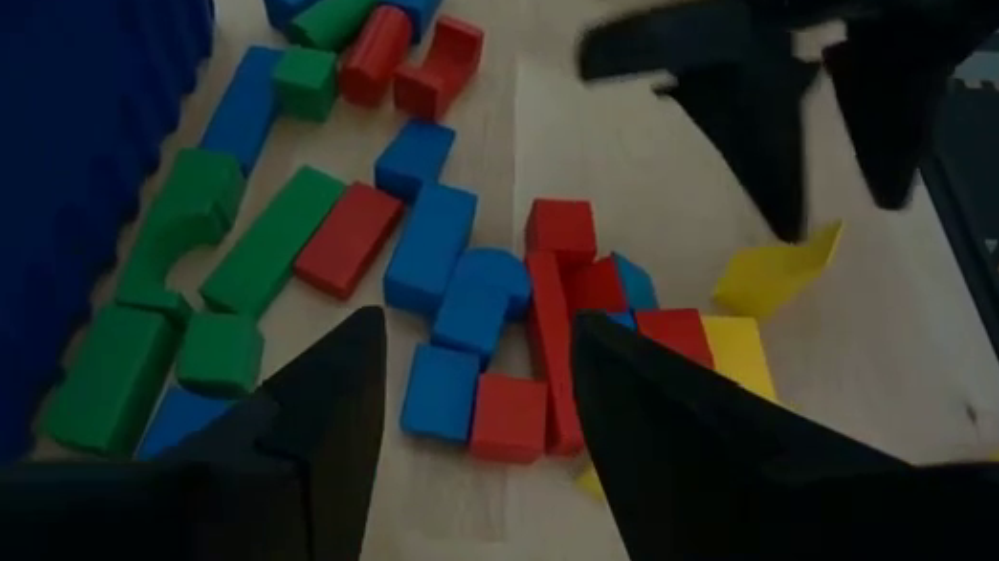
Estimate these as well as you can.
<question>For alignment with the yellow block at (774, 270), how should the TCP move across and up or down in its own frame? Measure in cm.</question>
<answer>Move the gripper 15.6 centimetres right and 6.5 centimetres down.</answer>
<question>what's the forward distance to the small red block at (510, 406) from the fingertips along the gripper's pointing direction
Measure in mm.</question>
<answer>Looks like 124 millimetres.</answer>
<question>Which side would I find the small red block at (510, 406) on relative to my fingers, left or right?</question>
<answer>Right, no doubt.</answer>
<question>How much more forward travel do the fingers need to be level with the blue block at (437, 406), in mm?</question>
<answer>I'd say 129 millimetres.</answer>
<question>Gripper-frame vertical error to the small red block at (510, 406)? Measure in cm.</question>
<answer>It's 10.4 centimetres down.</answer>
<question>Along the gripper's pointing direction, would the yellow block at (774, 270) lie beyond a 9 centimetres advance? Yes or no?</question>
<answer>yes</answer>
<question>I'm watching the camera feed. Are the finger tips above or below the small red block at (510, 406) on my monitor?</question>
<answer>The finger tips appear above the small red block at (510, 406) in the frame.</answer>
